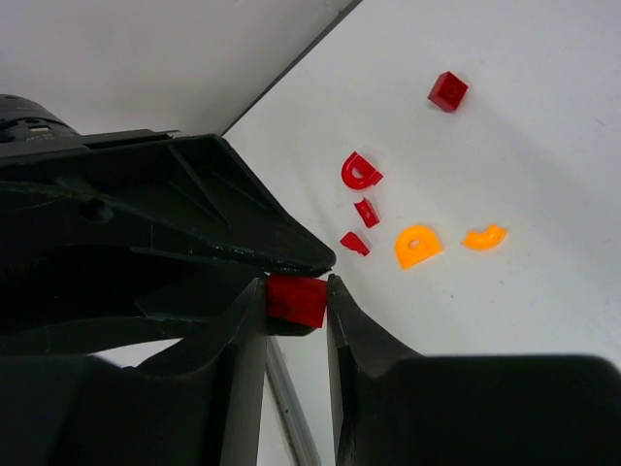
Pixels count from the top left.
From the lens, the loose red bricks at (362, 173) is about 0.480 m away.
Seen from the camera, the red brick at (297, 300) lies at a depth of 0.141 m.
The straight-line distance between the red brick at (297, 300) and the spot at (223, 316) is 0.043 m.
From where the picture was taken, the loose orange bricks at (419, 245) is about 0.418 m away.
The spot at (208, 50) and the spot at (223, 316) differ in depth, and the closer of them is the spot at (223, 316).
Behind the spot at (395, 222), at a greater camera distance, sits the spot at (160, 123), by 0.260 m.
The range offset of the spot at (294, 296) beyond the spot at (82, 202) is 0.021 m.
